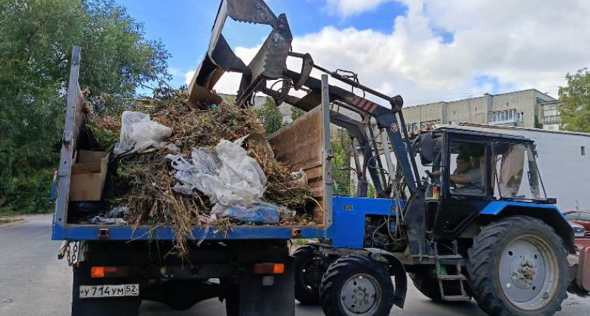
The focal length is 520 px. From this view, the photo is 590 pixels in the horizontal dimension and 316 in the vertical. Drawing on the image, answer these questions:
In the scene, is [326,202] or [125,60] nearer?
[326,202]

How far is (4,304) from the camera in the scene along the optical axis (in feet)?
25.5

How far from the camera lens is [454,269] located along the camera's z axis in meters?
6.91

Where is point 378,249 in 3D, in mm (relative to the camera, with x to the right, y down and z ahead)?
(1064, 1164, 6708)

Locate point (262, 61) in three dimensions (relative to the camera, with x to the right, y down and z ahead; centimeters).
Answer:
(-37, -108, 588)

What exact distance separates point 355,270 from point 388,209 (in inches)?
45.5

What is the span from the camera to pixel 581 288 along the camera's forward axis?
23.6 ft

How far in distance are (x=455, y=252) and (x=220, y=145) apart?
3.60m

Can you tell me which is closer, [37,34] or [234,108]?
[234,108]

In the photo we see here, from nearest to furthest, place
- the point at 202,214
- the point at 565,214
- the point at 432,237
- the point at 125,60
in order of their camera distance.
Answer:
the point at 202,214 → the point at 432,237 → the point at 565,214 → the point at 125,60

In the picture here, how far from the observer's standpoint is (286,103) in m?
6.95

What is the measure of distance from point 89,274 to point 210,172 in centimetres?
140

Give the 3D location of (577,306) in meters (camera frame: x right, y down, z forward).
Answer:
(4.47, 2.36, 8.33)

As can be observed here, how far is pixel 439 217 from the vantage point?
6.84 m

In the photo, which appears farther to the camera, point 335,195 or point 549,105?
point 549,105

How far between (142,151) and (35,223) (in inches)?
1136

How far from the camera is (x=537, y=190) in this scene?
7.58 m

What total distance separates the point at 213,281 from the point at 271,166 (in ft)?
4.89

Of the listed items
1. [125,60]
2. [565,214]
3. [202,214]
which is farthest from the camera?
[125,60]

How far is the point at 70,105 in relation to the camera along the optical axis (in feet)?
14.7

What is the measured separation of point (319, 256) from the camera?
24.3 feet

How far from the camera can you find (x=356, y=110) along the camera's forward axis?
23.0ft

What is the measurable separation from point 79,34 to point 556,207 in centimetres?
1825
